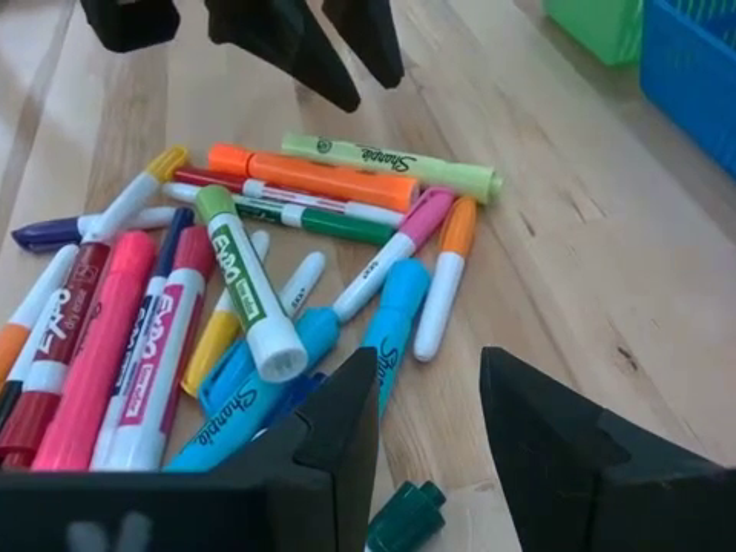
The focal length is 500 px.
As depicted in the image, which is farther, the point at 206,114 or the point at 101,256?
the point at 206,114

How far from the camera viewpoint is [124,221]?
0.839ft

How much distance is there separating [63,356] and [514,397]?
0.656 feet

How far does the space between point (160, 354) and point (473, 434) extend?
0.418 ft

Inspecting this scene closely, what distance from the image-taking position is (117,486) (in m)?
0.04

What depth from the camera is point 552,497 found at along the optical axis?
70mm

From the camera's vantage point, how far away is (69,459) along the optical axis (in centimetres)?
18.3

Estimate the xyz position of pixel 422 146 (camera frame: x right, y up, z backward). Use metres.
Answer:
(0.031, 0.074, -0.286)

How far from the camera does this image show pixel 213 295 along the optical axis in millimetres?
237

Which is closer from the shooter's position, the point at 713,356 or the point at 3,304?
the point at 713,356

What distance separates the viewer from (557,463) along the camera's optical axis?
2.66 inches

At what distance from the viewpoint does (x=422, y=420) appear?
190mm

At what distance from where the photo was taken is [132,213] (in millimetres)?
261

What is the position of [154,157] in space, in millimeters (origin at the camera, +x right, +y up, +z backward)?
(-132, 73, -310)

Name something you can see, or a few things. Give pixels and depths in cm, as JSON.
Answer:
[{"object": "dark green marker", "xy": [411, 514], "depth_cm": 15.6}]

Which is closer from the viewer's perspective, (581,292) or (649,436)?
(649,436)

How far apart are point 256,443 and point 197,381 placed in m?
0.15

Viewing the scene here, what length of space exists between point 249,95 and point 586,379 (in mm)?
275
